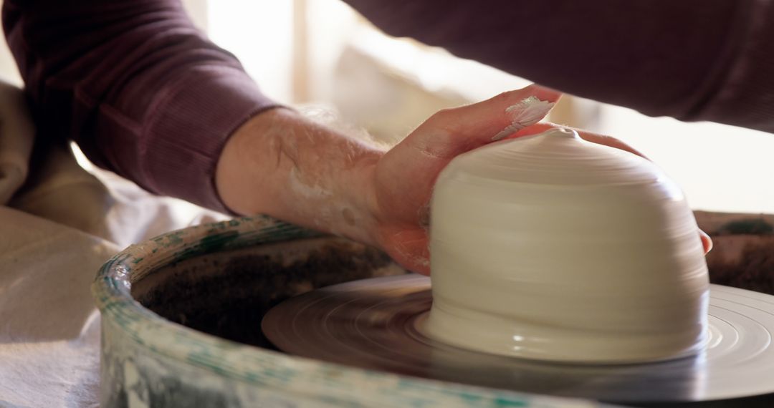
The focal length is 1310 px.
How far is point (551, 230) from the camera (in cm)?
74.8
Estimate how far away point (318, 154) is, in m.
0.978
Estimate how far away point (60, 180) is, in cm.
107.8
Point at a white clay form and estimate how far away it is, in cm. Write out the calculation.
Location: (566, 254)
Endpoints: (431, 222), (707, 289)
Size in the image = sqrt((707 - 431)^2 + (289 - 222)^2) = 284 px
Physical size: about 16.5 cm
Distance = focal length * physical size / size in the image = 1310 * 16.5 / 284 = 76.1 cm
